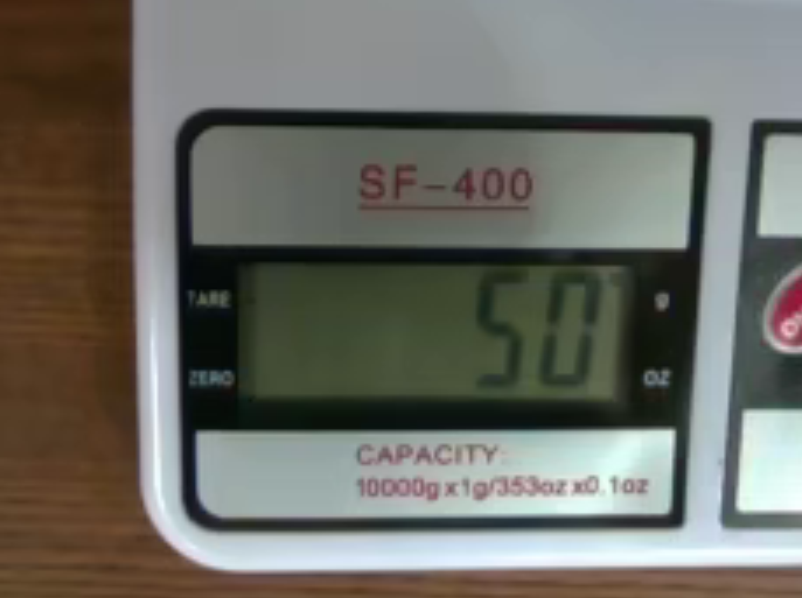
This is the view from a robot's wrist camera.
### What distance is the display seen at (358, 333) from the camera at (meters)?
0.151m

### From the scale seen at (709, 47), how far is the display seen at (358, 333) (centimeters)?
5.9cm

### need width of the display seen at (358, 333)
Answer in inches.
0.7in

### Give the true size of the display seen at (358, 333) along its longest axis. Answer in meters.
0.051m

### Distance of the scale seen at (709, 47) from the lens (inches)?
5.8in

